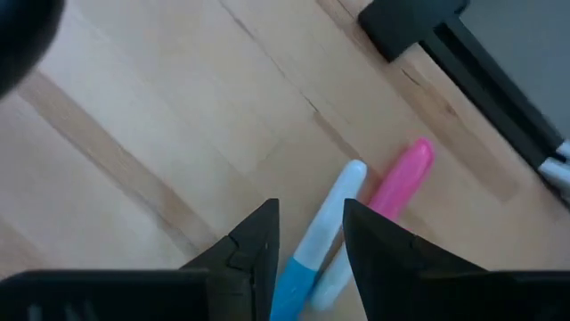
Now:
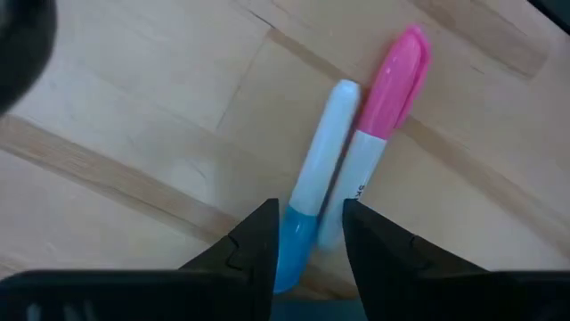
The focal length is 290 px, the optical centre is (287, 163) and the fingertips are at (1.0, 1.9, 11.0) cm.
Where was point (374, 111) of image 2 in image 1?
[383, 198]
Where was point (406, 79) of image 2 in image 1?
[413, 180]
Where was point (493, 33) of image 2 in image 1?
[482, 161]
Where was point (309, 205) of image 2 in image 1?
[310, 261]
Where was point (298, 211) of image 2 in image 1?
[300, 263]
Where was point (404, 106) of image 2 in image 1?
[405, 197]
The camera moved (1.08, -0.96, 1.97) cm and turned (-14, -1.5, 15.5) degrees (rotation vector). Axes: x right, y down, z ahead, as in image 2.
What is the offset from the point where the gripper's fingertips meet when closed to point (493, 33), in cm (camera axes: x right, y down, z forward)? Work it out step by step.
Same point in image 1: (482, 161)
Lens distortion: small
Without the rotation = (482, 161) rotated by (14, 1.5, -15.5) degrees = (486, 30)
Disparity in x = 486 - 493 = -7 px, too small to triangulate
Depth ~ 10.9 cm
Right of the camera ~ 7.9 cm
Down from the camera ~ -5.0 cm
Offset = (right, down, depth) - fingertips = (7.9, -5.0, 10.9) - (1.0, 1.9, 11.0) = (6.9, -6.9, -0.1) cm
Would closing now pinch that exact spot? no
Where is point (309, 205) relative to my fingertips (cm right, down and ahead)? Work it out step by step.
Same point in image 1: (310, 261)
Lens distortion: small
Without the rotation = (310, 261) rotated by (14, 1.5, -15.5) degrees = (331, 178)
Disparity in y = 178 - 205 = -27 px
Pixels from centre = 178 - 163 = 15 px
Depth = (focal length * move down - pixels from centre * move ahead) / disparity = (290 * (-0.96) - 15 * 1.97) / (-27) = (-278.4 - 29.55) / (-27) = -307.95 / (-27) = 11.4 cm
Right of the camera = (x - centre x) * depth / focal length = (309 - 287) * 11.4 / 290 = 0.9 cm
Down from the camera = (y - centre y) * depth / focal length = (205 - 163) * 11.4 / 290 = 1.7 cm
Offset = (right, down, depth) - fingertips = (0.9, 1.7, 11.4) - (1.0, 1.9, 11.0) = (-0.1, -0.2, 0.4) cm
Would closing now pinch that exact spot? maybe
